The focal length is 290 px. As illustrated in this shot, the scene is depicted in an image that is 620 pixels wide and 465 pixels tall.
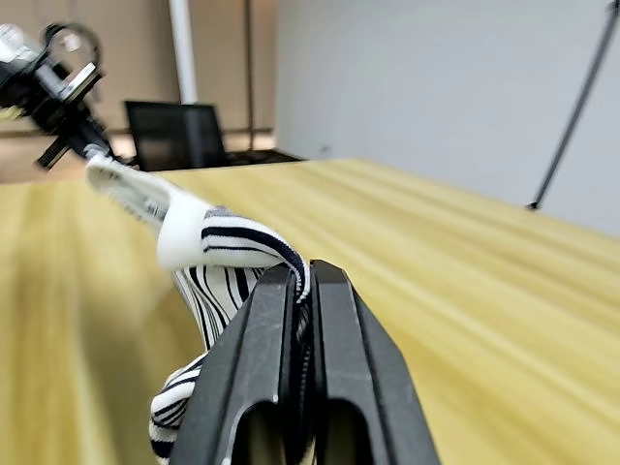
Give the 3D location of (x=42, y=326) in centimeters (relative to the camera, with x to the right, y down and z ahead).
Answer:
(-27.0, 7.8, 29.5)

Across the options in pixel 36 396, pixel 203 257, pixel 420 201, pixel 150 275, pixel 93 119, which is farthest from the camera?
pixel 420 201

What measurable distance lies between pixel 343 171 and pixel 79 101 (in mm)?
732

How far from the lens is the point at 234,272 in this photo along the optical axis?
11.1 centimetres

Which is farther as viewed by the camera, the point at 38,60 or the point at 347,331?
the point at 38,60

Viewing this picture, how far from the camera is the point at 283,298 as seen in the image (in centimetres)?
7.2

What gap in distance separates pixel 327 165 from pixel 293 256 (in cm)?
94.8

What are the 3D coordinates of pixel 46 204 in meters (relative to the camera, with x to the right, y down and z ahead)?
(-0.486, -0.083, 0.542)

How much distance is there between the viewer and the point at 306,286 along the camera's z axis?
8.1cm

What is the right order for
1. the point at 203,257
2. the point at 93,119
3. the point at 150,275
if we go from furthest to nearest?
1. the point at 150,275
2. the point at 93,119
3. the point at 203,257

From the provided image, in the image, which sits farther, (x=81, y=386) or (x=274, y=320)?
(x=81, y=386)

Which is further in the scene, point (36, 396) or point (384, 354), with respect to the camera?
point (36, 396)

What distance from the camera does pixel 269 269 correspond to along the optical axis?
0.277ft

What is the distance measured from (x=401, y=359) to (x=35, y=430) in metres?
0.285

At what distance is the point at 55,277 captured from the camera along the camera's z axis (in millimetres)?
367

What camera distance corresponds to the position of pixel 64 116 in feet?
0.960

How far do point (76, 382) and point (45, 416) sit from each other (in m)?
0.031

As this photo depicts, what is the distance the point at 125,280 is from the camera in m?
0.375

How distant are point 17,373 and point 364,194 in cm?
69.7

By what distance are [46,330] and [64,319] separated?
1.9 centimetres

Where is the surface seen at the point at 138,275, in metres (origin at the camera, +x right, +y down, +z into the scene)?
(-0.224, 0.034, 0.385)

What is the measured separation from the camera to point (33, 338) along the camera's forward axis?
28.2cm

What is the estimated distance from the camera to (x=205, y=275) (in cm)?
11.8
